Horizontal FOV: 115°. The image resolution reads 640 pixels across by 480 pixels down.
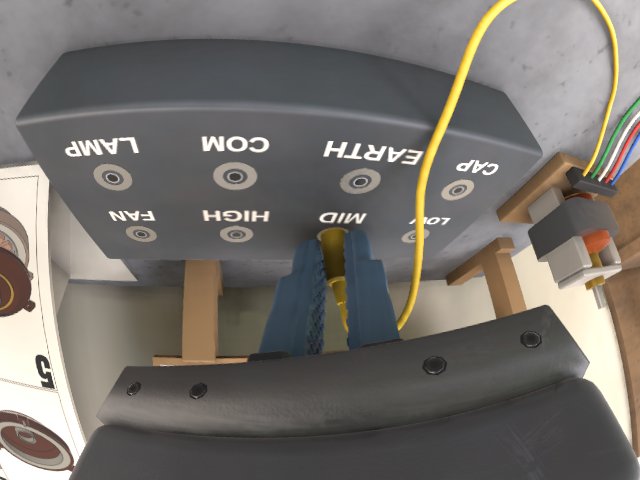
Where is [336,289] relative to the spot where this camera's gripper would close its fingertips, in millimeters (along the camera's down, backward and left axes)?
(16, 8, 0)

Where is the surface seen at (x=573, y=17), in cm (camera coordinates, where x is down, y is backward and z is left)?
(-10.4, -8.8, -11.8)

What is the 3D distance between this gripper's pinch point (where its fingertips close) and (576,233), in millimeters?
175

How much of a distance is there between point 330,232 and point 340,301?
0.03 m

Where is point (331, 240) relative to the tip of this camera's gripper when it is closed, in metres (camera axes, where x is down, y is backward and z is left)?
(-0.006, 0.000, 0.002)

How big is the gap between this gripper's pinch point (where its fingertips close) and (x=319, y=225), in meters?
0.01

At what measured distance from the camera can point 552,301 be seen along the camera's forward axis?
465 millimetres

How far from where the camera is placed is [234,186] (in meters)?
0.12

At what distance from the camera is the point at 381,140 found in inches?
4.05

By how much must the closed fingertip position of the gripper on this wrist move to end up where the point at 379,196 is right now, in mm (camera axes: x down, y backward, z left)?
(-25, 19, -18)

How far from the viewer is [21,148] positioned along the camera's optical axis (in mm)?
120

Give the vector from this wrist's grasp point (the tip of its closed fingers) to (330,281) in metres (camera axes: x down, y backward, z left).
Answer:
(0.013, 0.007, 0.002)

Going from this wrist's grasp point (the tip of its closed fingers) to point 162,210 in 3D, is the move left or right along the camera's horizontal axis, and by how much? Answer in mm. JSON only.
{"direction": "left", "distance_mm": 74}

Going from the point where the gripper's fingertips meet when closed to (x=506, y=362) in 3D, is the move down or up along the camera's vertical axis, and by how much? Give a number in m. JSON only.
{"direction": "down", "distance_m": 0.016}

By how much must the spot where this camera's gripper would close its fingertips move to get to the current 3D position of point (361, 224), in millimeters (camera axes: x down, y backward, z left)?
(-14, -2, -13)

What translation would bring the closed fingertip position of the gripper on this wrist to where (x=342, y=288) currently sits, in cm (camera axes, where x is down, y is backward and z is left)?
(1.6, 0.8, -0.3)

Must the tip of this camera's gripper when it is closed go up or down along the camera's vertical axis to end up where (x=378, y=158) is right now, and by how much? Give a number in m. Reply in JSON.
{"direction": "up", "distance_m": 0.036}

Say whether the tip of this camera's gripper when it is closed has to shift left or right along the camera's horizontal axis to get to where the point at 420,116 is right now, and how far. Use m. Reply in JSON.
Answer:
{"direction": "right", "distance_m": 0.027}
